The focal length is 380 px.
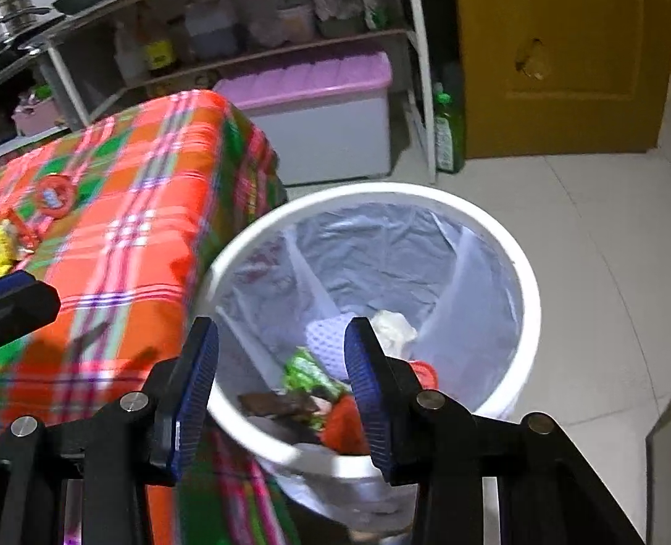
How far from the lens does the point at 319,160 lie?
1.068m

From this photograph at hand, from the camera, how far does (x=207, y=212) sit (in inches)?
11.94

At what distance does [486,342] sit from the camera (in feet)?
0.930

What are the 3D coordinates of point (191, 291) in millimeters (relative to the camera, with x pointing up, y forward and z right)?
(-14, 245, -98)

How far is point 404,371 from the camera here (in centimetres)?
9.8

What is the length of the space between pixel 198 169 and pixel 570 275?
0.850 meters

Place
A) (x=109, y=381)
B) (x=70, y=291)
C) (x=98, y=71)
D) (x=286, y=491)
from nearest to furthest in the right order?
(x=109, y=381), (x=70, y=291), (x=286, y=491), (x=98, y=71)

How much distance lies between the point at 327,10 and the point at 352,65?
201mm

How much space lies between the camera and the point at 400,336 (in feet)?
1.265

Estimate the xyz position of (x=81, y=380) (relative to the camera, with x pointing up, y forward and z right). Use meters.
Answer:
(-0.067, 0.177, -0.143)

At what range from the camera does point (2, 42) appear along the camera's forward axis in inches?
27.00

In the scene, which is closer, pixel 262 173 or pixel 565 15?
pixel 262 173

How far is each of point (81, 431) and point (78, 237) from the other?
27.5cm

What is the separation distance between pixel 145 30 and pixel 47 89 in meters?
0.390

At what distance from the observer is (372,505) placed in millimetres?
217

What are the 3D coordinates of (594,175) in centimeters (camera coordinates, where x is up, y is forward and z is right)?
(27.8, 98.9, 85.4)

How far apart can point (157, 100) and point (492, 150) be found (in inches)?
38.72

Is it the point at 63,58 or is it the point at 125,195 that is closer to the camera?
the point at 125,195

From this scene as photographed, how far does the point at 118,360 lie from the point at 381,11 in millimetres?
1155

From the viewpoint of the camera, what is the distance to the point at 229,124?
442mm

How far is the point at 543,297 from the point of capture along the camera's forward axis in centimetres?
77.4

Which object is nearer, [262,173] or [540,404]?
[262,173]

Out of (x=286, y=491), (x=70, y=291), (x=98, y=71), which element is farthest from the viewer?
(x=98, y=71)
